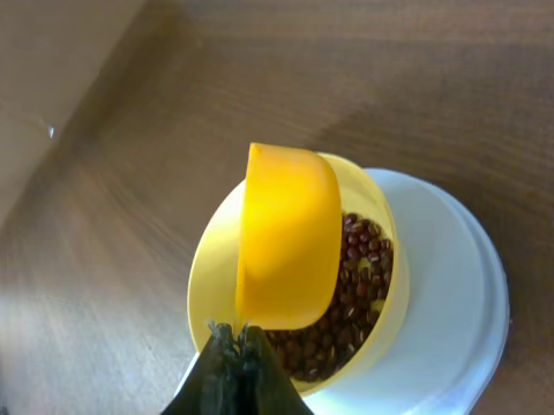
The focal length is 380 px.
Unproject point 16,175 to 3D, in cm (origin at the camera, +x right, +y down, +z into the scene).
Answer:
(-57.1, -7.0, 77.0)

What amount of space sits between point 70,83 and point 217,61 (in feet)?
1.56

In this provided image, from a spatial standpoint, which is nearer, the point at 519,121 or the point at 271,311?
the point at 271,311

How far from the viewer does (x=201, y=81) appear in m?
0.49

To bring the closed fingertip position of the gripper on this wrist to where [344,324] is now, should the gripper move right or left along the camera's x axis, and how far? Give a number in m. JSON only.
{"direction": "right", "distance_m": 0.041}

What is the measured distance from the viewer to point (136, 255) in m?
0.41

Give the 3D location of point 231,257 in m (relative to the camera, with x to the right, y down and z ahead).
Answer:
(-0.028, 0.031, 0.227)

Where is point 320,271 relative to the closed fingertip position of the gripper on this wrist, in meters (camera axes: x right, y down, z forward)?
(0.021, -0.016, 0.016)

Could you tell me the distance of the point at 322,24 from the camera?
0.38 meters

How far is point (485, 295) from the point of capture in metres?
0.17

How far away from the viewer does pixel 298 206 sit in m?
0.11

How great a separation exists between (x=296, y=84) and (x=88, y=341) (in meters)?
0.35

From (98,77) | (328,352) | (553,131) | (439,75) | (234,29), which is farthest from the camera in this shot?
(98,77)

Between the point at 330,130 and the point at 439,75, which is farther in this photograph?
the point at 330,130

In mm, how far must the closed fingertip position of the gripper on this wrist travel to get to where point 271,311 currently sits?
16

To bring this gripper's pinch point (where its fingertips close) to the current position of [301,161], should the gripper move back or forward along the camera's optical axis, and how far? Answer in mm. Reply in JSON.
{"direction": "forward", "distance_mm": 27}

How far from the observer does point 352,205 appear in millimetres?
209

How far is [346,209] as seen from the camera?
8.56 inches

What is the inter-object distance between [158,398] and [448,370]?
236mm

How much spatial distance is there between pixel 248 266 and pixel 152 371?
269mm

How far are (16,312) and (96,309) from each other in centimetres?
24.0

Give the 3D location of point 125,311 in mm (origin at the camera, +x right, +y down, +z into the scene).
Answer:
(-159, 109, 379)

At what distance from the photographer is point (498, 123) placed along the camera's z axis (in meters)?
0.24

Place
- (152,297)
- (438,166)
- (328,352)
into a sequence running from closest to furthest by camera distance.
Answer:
(328,352)
(438,166)
(152,297)

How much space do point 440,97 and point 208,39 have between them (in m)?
0.38

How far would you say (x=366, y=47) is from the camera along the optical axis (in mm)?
332

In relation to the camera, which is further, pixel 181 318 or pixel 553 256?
pixel 181 318
